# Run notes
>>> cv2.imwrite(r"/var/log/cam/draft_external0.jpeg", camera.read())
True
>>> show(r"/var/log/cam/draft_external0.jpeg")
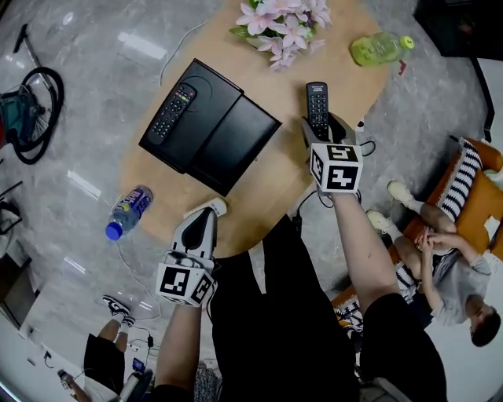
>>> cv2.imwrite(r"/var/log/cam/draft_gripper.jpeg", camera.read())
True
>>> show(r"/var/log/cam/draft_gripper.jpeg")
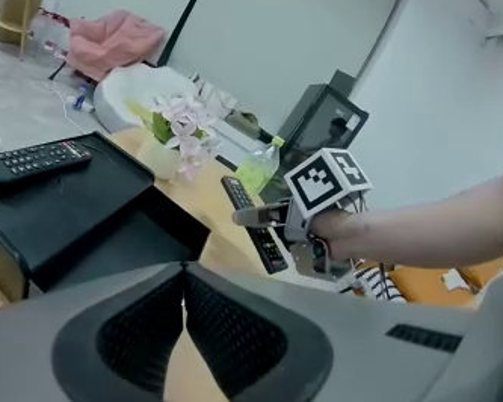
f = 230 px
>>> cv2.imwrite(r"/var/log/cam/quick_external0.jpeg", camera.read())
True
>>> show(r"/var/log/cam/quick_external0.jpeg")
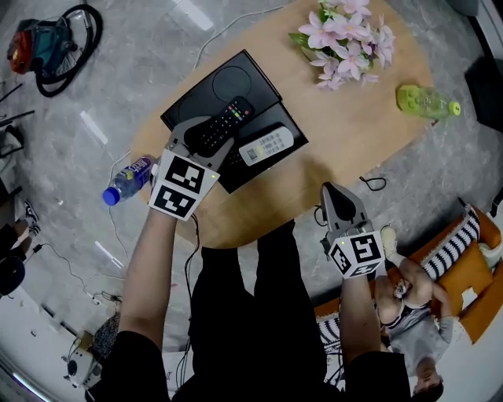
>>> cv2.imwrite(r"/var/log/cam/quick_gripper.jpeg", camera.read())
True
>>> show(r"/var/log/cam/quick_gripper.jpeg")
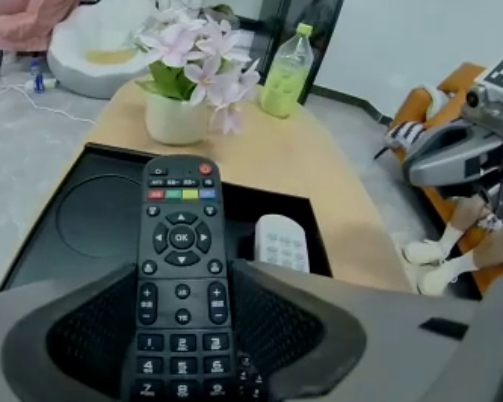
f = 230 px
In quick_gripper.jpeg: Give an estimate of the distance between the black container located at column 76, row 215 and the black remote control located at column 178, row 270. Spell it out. twelve centimetres
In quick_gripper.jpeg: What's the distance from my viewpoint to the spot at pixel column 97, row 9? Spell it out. ninety-seven centimetres
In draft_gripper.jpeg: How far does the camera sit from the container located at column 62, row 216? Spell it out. eighteen centimetres
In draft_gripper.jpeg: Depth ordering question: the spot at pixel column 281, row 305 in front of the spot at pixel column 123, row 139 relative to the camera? yes
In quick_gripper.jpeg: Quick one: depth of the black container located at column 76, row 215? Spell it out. fifteen centimetres
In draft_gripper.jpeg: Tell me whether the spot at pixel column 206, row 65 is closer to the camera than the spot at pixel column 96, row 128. no
